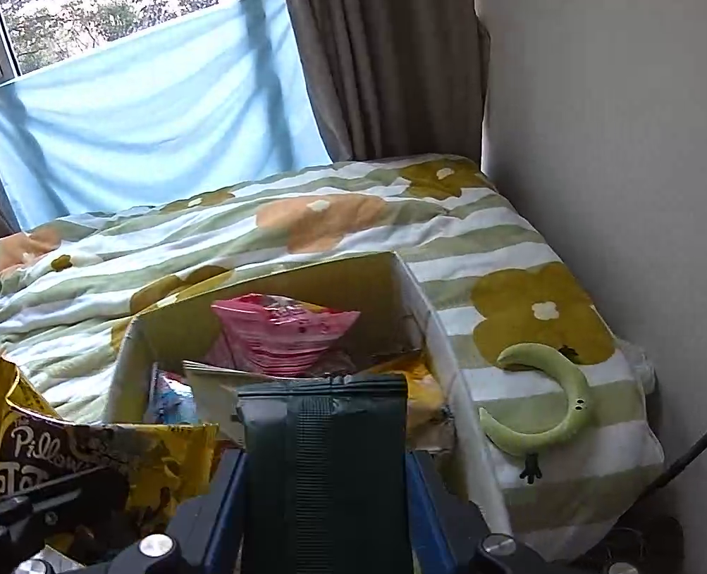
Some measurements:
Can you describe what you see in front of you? A gripper holds a dark packet in front of an open box of colourful packets, with a bed with striped, flowery bedding, a green plush toy and a window behind.
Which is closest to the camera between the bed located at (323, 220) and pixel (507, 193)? The bed located at (323, 220)
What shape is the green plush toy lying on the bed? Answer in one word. Crescent
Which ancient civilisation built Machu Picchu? Machu Picchu was built by the Inca.
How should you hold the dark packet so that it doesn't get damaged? Gently, without crushing it.
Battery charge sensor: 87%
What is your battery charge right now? 87%
